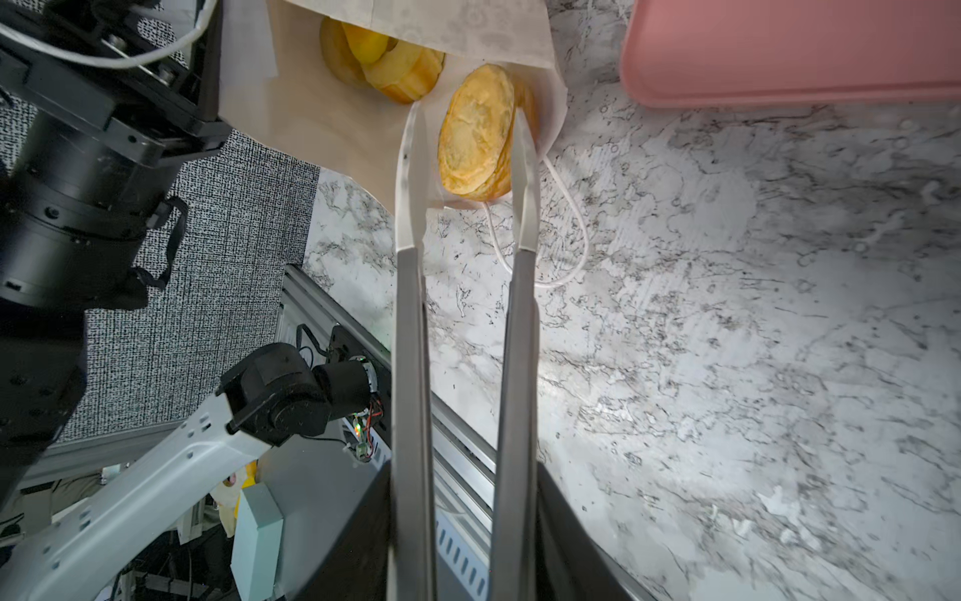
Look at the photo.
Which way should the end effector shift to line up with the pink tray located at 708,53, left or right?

right

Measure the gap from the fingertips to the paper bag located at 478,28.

22.3 centimeters

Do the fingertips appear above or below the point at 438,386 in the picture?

below

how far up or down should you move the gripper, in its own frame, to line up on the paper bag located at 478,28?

up: 12.7 centimeters

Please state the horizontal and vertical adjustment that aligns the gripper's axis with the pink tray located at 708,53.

right: 15.3 centimeters, then up: 11.6 centimeters

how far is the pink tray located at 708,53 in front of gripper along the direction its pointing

18.3 centimeters

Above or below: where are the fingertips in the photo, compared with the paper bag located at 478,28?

below

